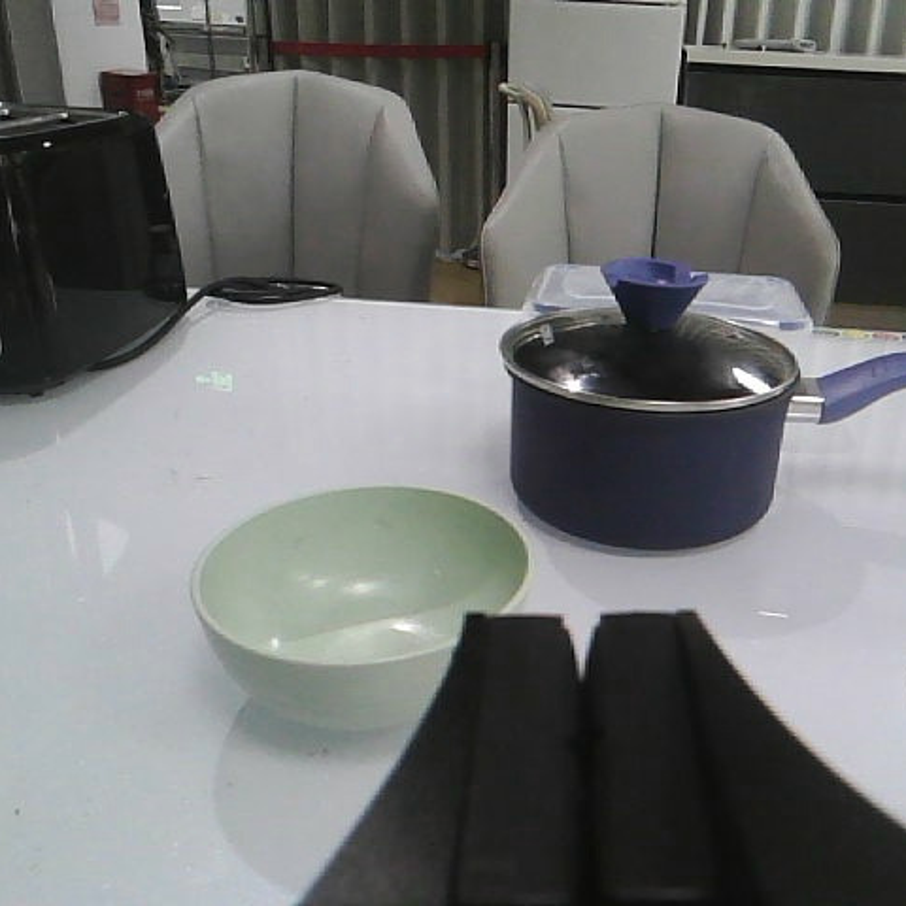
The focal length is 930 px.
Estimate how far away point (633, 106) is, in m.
1.37
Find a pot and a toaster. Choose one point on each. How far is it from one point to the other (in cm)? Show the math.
Pot: pixel (648, 416), depth ≈ 46.5 cm
Toaster: pixel (72, 246), depth ≈ 66.7 cm
Difference across the image ≈ 41.1 cm
Depth difference = 66.7 − 46.5 = 20.2 cm
Straight-line distance = √(difference across the image² + depth difference²) = √(41.1² + 20.2²) = 45.8 cm
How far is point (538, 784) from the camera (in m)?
0.08
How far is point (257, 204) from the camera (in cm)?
152.6
